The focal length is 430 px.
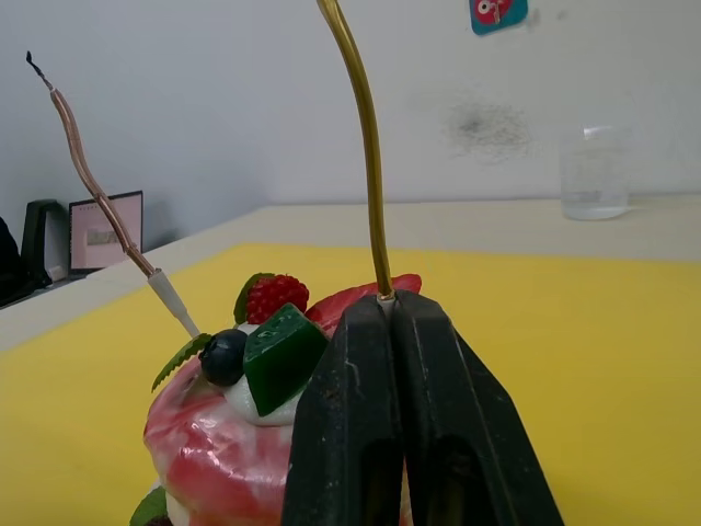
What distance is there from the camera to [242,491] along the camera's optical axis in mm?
98

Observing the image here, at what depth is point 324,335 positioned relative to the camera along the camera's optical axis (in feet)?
0.37

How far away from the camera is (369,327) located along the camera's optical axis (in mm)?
79

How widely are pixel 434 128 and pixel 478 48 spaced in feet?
0.41

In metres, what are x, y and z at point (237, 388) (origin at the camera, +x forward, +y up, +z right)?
(0.114, -0.034, -0.030)

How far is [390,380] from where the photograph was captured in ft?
0.21

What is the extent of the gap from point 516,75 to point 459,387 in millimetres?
608

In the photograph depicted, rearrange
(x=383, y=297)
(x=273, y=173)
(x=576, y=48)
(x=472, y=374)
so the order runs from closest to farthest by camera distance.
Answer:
(x=472, y=374), (x=383, y=297), (x=576, y=48), (x=273, y=173)

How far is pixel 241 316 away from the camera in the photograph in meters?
0.14

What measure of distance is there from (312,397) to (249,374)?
0.05m

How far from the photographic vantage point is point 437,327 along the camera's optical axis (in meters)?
0.08

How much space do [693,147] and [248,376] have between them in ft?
1.94

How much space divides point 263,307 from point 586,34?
0.57m

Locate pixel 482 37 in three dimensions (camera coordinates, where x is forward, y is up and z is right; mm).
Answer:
(579, 305, 181)

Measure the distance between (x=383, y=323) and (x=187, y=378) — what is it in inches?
3.00

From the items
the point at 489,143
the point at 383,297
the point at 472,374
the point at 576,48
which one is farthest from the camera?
the point at 489,143

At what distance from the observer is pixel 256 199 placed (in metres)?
0.94

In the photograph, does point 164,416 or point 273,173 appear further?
point 273,173

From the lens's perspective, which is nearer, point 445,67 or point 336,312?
point 336,312

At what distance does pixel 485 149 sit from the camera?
622mm

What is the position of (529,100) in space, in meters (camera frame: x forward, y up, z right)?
(0.569, 0.215, 0.241)

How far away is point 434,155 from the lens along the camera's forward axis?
0.67 m

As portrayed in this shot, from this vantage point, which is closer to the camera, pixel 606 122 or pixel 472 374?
pixel 472 374
